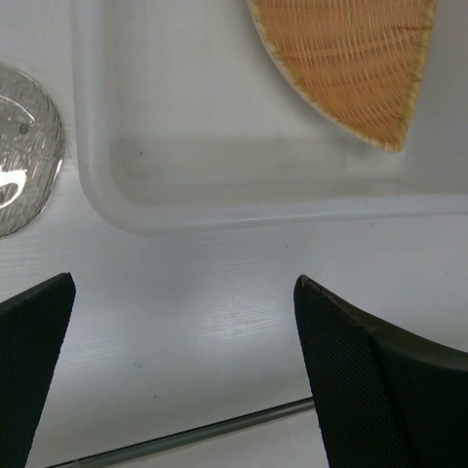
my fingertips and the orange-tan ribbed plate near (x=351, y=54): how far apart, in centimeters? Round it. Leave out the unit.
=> 35
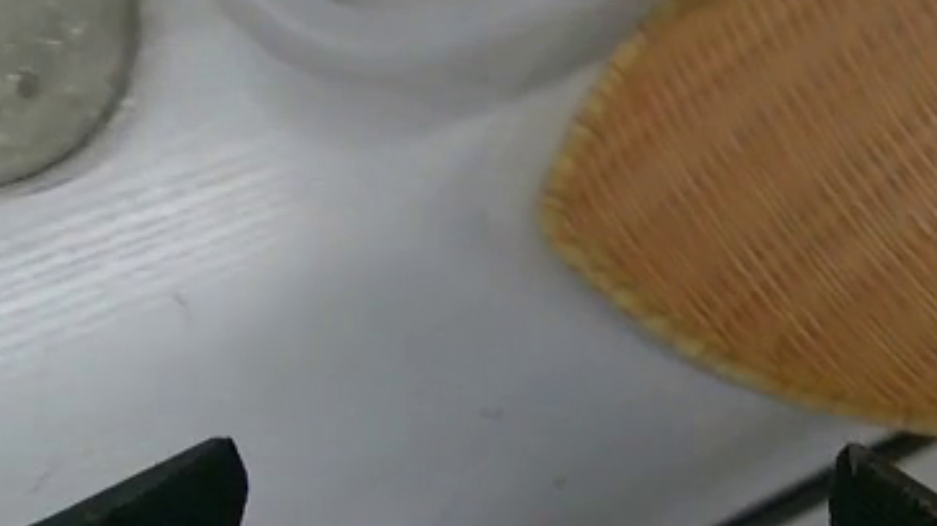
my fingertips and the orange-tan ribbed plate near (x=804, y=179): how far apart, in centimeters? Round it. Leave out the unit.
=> 30
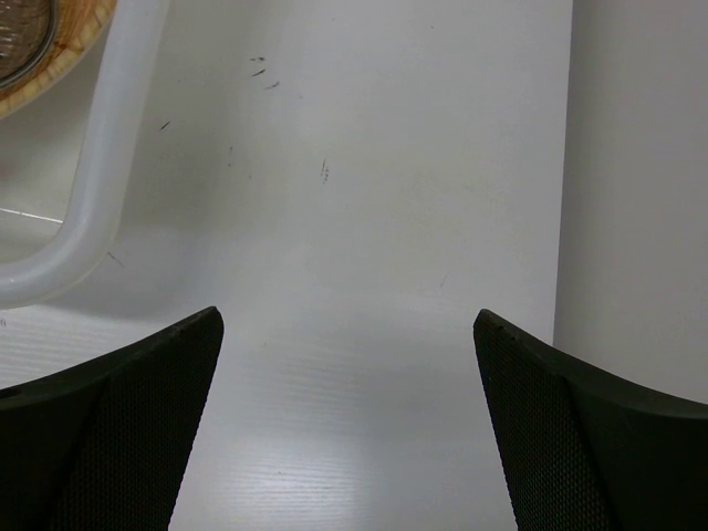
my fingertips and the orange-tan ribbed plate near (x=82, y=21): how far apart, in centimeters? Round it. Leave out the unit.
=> 26
